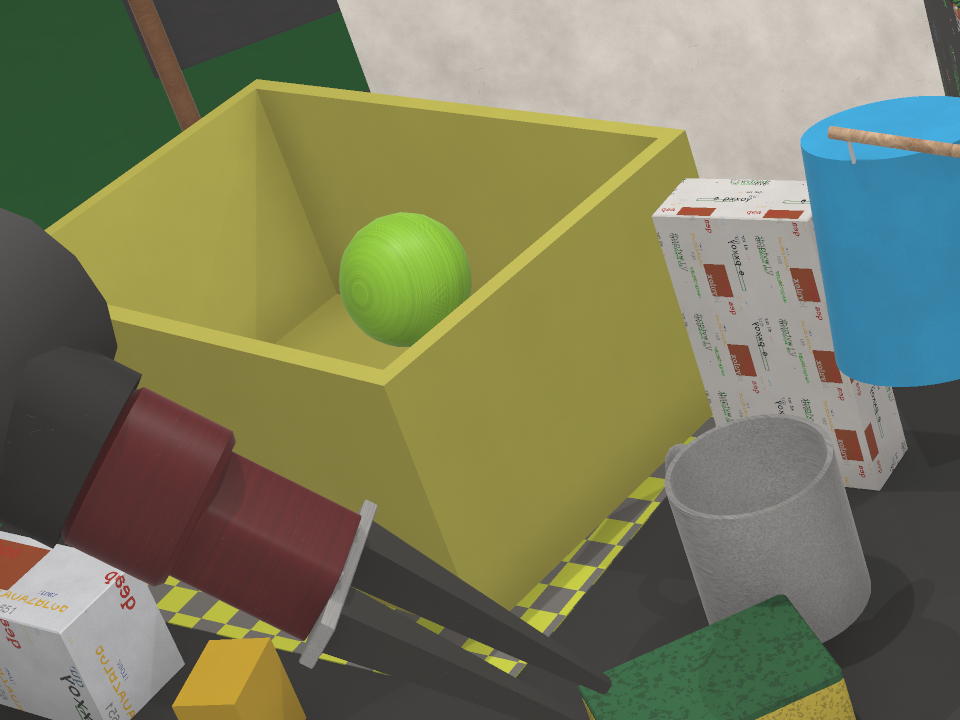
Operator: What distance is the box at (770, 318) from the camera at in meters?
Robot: 1.25
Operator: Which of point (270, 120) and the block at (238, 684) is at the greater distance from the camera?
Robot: point (270, 120)
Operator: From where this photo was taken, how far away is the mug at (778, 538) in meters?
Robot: 1.15
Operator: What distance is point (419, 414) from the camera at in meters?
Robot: 1.22
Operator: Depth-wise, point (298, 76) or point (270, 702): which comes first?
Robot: point (270, 702)
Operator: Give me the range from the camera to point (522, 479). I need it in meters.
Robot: 1.28
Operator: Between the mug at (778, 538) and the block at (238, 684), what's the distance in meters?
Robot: 0.29
